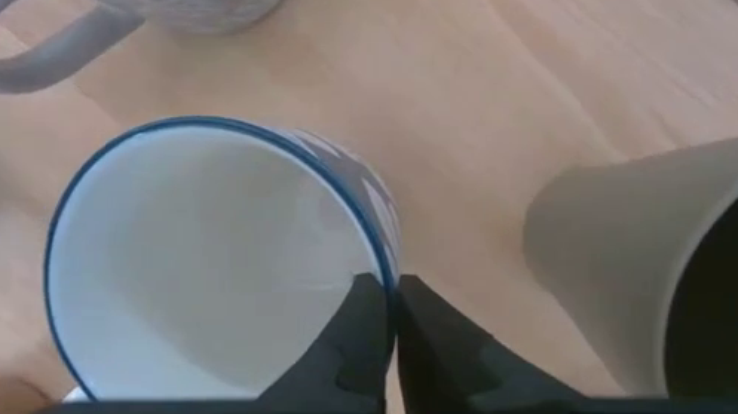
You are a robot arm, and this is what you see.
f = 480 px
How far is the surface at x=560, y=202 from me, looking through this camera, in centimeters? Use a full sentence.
Seen from the camera, the surface at x=560, y=202 lies at a depth of 16.9 cm.
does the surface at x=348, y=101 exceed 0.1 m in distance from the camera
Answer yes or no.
yes
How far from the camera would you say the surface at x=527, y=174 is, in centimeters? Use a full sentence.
The surface at x=527, y=174 sits 20.8 cm from the camera.
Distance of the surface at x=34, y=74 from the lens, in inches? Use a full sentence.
The surface at x=34, y=74 has a depth from the camera of 6.5 in.
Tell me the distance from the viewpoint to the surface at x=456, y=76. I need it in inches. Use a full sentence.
The surface at x=456, y=76 appears at a camera distance of 8.2 in.
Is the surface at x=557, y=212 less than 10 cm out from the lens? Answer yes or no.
no
